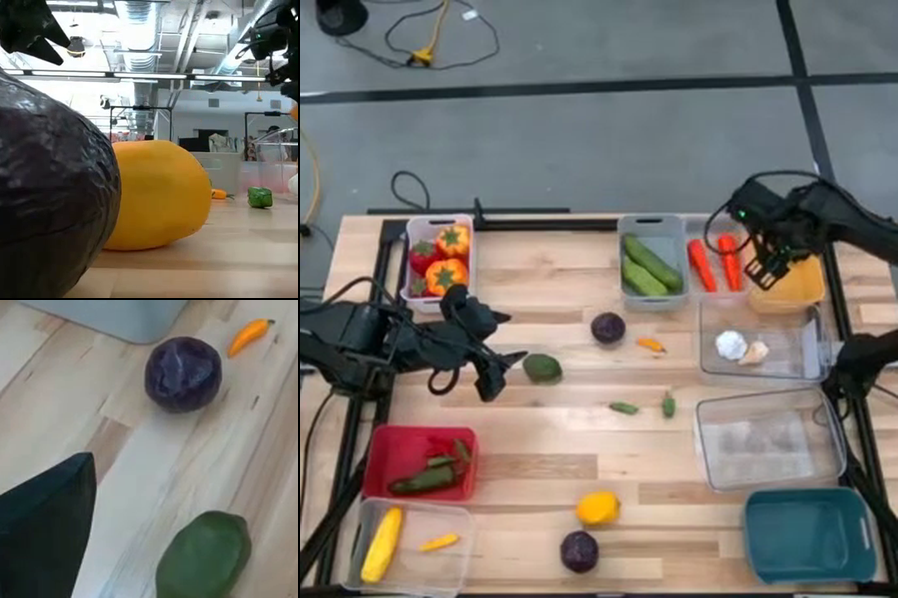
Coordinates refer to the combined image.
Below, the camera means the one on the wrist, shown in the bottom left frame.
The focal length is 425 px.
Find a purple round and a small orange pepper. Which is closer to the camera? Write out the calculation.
Purple round: at (183, 375), depth: about 33.1 cm
Small orange pepper: at (250, 334), depth: about 40.5 cm
Compare the depths: 33.1 < 40.5
Closer: purple round
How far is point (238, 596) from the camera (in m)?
0.289
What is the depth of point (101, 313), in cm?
39.4
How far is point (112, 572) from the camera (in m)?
0.299
